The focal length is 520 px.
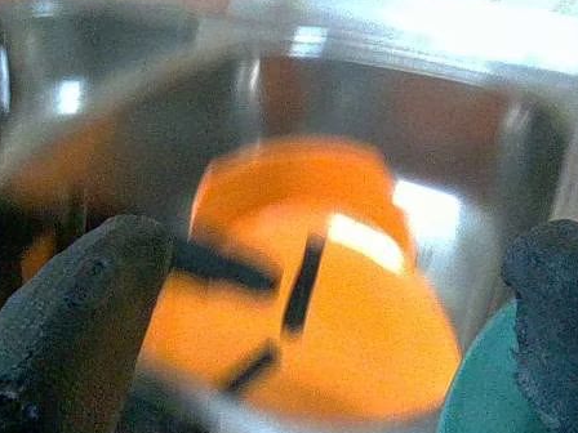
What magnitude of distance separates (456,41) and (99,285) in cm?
49.8

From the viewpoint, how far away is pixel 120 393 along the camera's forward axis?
82 millimetres

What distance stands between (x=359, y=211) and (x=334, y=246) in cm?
4.0

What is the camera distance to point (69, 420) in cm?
6.7

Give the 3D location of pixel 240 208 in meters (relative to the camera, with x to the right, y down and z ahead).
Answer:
(-0.045, -0.008, 0.481)

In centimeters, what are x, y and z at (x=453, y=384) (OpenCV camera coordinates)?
(5.5, 5.6, 17.6)

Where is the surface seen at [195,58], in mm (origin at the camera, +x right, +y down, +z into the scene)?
(-93, -158, 515)

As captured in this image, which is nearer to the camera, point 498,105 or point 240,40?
point 498,105

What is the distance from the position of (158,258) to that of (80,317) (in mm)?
28

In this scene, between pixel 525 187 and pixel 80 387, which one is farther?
pixel 525 187

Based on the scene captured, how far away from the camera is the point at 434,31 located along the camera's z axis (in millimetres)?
512

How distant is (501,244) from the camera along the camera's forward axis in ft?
1.485

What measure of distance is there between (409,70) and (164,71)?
0.236 metres

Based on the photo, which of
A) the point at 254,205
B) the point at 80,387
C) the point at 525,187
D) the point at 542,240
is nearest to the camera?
the point at 80,387

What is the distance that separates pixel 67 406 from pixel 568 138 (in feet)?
1.257

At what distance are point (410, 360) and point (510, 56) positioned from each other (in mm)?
295

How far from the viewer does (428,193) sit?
512 mm

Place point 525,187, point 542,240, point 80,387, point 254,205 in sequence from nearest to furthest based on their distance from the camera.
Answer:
point 80,387
point 542,240
point 525,187
point 254,205

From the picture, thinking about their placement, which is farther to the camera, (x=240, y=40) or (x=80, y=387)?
(x=240, y=40)

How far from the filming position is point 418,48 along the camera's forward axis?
0.496m

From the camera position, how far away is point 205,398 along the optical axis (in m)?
0.214

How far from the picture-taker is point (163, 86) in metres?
0.500

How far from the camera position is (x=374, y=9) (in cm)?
54.7
